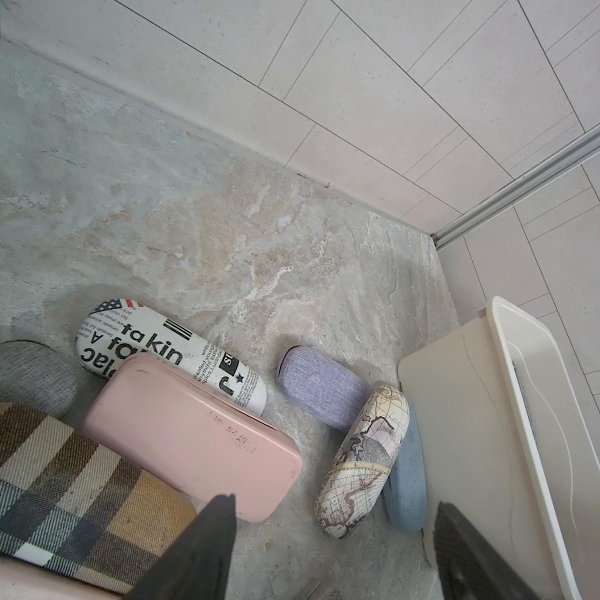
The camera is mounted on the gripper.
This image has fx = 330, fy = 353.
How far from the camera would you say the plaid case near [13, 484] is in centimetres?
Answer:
Roughly 17.3 centimetres.
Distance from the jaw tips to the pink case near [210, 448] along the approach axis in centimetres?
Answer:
Roughly 12.2 centimetres.
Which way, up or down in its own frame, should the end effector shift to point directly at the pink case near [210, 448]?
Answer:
Down.
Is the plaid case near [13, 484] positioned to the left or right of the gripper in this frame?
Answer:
Left.
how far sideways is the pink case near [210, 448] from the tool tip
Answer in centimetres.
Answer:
9.8 centimetres left.
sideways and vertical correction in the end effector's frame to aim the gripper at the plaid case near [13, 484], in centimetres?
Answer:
16.8 centimetres left, then 6.3 centimetres down.
